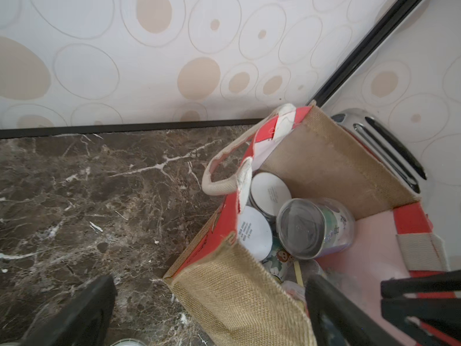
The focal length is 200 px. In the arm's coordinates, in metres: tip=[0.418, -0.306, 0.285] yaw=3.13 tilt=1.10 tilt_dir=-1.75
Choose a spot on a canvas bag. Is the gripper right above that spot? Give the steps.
Canvas bag: pixel (222, 285)
Going straight down, the gripper lands at: (156, 308)
Error right in the image ≈ 0.044 m
Error up in the image ≈ 0.013 m
Image right, in the arm's axes = (cos(yaw), sin(yaw)) = (cos(3.13), sin(3.13)) = (-1.000, 0.012)
Image up, in the arm's axes = (-sin(yaw), cos(yaw)) = (-0.012, -1.000)
Move = error right × image right + error up × image up = 0.044 × (-1.000, 0.012) + 0.013 × (-0.012, -1.000) = (-0.044, -0.012) m
Goal = tip + move = (0.418, -0.306) + (-0.044, -0.012) = (0.374, -0.318) m
Length of the move = √((-0.044)² + (-0.012)²) = 0.046 m
Lined up (within 0.02 m)? 0.046 ≥ 0.02, so no
